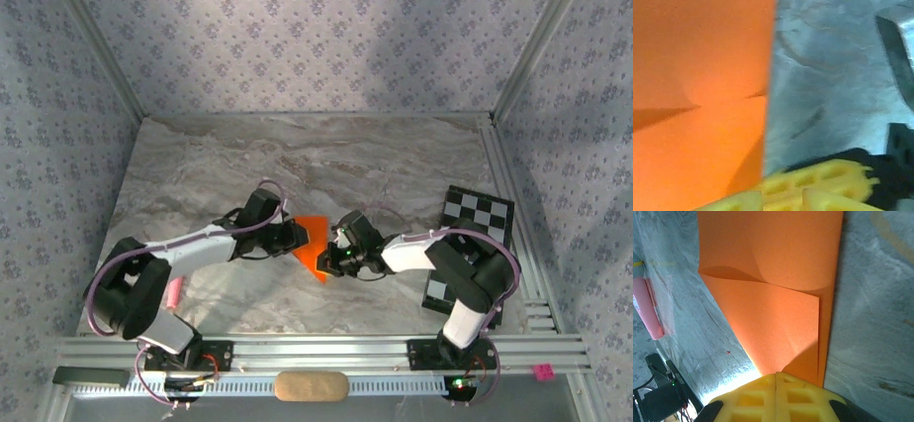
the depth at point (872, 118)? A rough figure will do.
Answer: I'd estimate 0.23 meters.
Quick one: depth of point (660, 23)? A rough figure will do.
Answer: 0.13 meters, roughly.
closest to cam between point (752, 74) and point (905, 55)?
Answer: Pretty sure it's point (905, 55).
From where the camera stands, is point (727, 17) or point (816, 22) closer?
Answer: The closer one is point (727, 17).
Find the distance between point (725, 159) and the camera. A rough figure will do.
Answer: About 0.16 meters.
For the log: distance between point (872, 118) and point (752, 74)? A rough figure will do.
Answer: My estimate is 0.10 meters.
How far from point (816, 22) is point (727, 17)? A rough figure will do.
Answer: 0.05 meters
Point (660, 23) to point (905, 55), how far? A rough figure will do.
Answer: Just about 0.08 meters.
